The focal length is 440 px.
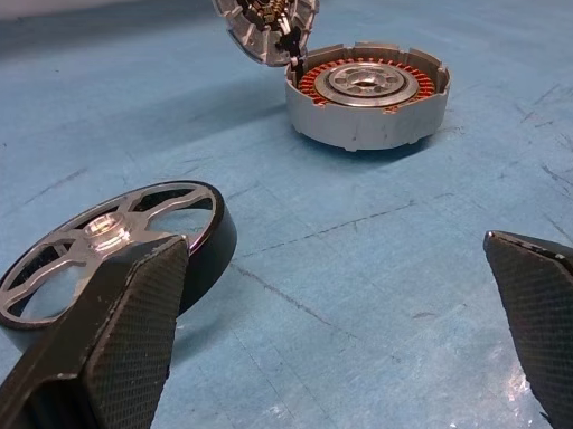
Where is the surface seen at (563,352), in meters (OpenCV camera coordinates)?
(0.048, 0.024, 0.073)

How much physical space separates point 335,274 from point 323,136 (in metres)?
0.091

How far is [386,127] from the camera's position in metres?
0.226

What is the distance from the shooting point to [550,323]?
77 mm

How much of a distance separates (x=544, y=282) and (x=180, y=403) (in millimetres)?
113

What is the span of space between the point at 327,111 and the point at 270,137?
48 mm

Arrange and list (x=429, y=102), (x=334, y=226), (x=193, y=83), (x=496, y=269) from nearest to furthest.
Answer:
(x=496, y=269)
(x=334, y=226)
(x=429, y=102)
(x=193, y=83)

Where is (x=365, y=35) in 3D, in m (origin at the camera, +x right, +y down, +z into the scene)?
(0.074, -0.170, 0.406)

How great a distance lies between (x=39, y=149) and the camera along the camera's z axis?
0.278 meters

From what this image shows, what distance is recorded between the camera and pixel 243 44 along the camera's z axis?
0.241 m

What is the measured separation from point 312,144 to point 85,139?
0.483 ft

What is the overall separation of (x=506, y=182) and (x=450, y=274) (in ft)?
0.252

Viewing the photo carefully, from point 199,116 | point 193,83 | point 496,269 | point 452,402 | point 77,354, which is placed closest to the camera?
point 77,354

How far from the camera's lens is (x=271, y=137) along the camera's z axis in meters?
0.265

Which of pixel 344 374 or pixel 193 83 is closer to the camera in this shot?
pixel 344 374

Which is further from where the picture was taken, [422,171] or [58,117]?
[58,117]

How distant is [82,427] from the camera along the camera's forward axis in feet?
0.206

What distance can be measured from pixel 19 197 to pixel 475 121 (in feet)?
0.884

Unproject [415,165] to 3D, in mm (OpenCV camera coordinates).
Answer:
(70, -26, 235)

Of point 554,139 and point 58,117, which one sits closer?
point 554,139

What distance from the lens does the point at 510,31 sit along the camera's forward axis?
0.401m

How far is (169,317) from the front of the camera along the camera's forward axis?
0.096 metres

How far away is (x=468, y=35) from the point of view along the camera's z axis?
0.397 m
